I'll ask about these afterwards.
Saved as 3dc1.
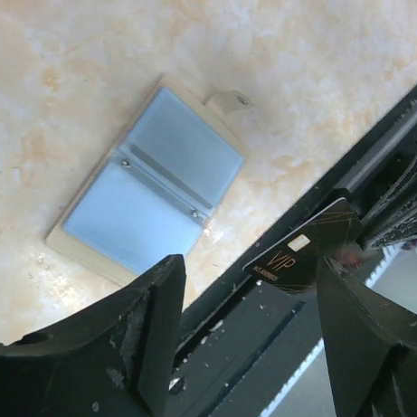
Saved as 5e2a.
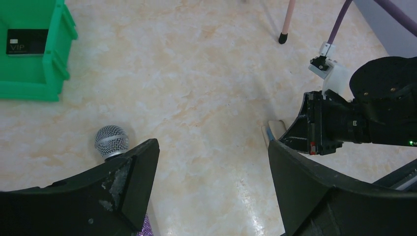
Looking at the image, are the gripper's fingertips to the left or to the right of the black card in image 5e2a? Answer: right
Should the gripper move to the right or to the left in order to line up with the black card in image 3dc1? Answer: right
